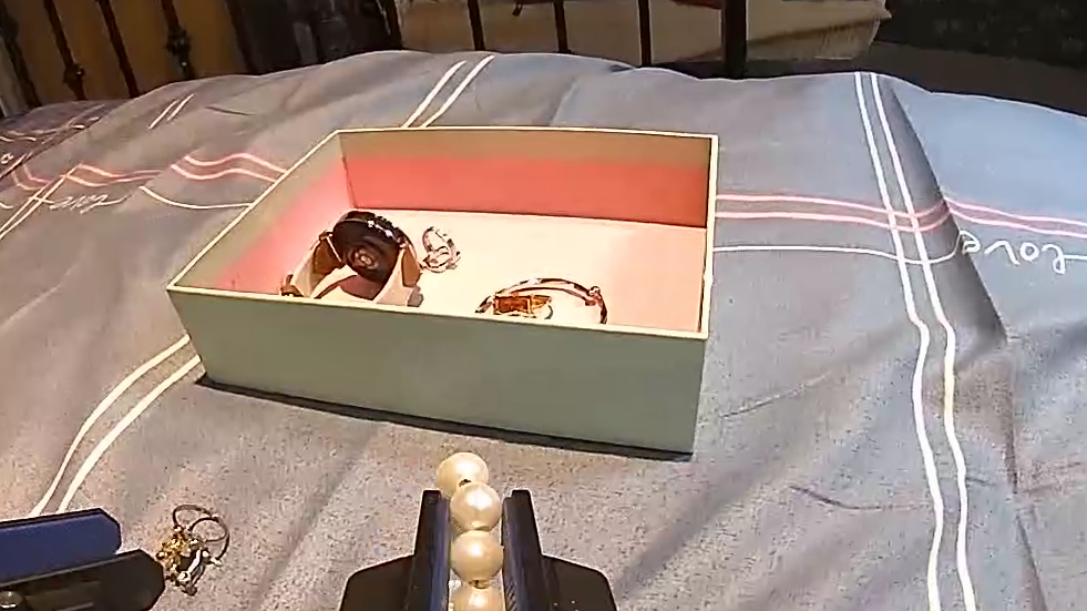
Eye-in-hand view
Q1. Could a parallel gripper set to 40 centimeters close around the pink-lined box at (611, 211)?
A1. yes

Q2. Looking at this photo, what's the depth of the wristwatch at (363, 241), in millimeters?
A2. 292 millimeters

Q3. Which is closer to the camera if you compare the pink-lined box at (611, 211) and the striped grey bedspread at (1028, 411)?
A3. the striped grey bedspread

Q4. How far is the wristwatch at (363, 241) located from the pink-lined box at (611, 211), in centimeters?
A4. 12.2 centimeters

